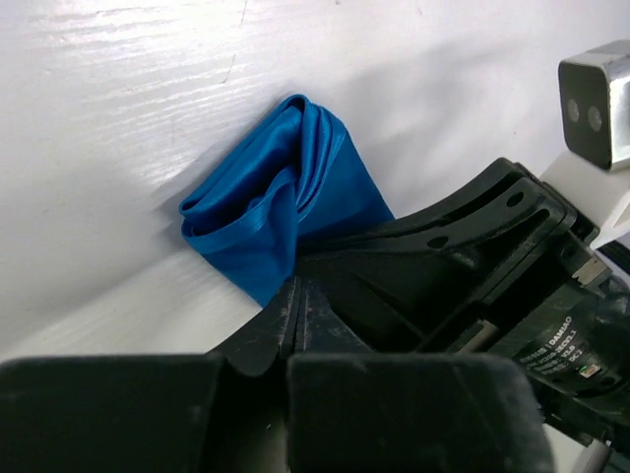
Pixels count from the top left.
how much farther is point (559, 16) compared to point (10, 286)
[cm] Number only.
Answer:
19.2
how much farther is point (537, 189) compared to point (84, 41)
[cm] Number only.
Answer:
2.7
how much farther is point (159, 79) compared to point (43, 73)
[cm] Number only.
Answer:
2.2
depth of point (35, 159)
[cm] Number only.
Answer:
11.9
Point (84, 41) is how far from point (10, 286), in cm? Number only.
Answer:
8.2
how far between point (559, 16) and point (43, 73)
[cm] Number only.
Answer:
37.6
